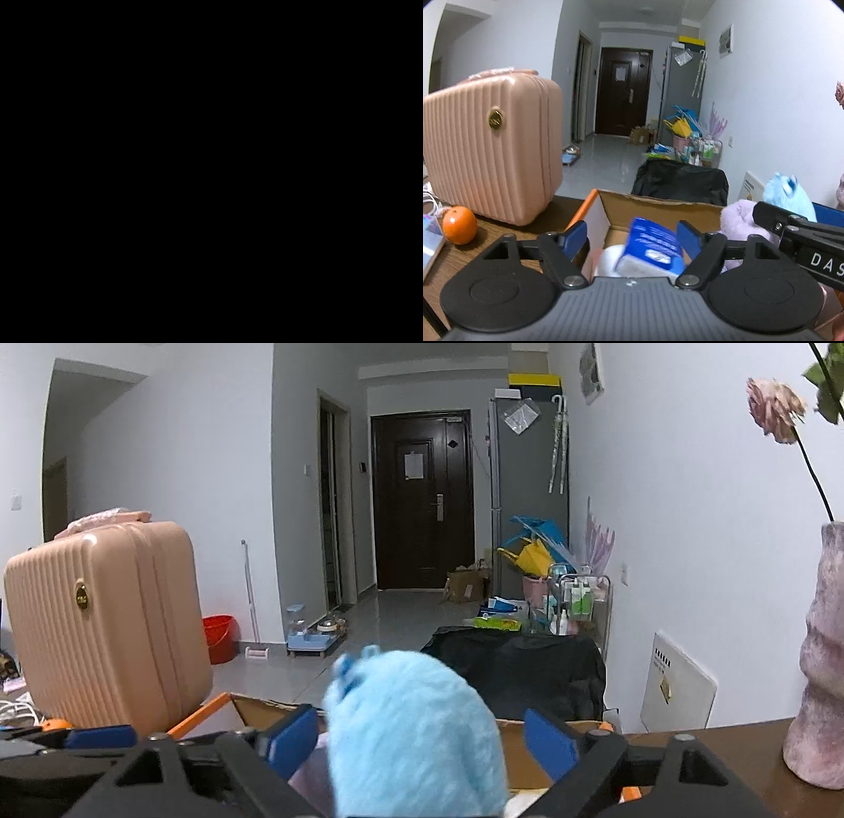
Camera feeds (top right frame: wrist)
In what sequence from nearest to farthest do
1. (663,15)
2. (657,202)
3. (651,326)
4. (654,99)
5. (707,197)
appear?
(651,326), (657,202), (707,197), (663,15), (654,99)

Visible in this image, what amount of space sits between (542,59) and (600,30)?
2.332 metres

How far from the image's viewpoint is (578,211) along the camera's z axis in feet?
0.749

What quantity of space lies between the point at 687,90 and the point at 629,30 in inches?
92.76

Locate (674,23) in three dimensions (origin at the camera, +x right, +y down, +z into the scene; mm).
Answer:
(850, -3094, 3037)

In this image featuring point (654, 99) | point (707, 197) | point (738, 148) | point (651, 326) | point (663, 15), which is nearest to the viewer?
point (651, 326)

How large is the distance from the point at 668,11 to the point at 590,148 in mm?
2952

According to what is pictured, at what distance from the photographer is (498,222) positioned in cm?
27.9

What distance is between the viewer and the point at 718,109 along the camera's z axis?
1.839 m

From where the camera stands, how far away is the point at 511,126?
0.671 feet

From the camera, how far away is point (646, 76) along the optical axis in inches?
157.17

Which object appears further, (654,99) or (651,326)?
(654,99)

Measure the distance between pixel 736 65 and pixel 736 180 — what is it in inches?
40.35

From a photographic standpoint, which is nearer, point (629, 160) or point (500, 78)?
point (500, 78)

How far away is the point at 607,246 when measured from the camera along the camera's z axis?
0.892 feet

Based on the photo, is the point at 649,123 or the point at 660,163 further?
the point at 649,123

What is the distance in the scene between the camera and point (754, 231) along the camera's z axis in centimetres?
12.5

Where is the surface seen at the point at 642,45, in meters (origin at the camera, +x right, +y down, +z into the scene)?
(0.212, -2.895, 3.661)

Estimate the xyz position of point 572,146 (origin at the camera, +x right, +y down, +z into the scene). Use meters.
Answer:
(-0.940, -0.465, 3.005)

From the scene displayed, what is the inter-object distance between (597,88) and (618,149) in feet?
5.746

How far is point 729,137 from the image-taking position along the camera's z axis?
156.0cm

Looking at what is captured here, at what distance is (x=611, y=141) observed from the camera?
4040 mm

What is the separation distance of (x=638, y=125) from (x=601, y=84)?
1.306 meters
